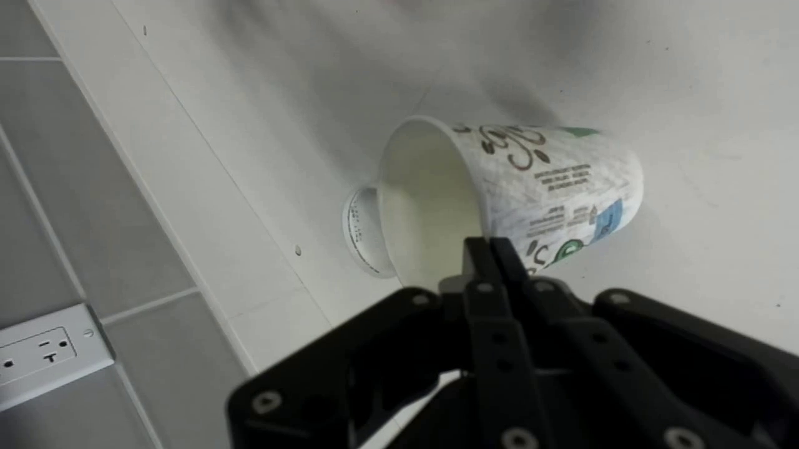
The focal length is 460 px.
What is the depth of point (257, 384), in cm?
9.0
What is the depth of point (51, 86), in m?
0.579
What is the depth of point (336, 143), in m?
0.452
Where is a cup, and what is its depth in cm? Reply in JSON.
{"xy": [534, 184], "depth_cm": 18.8}
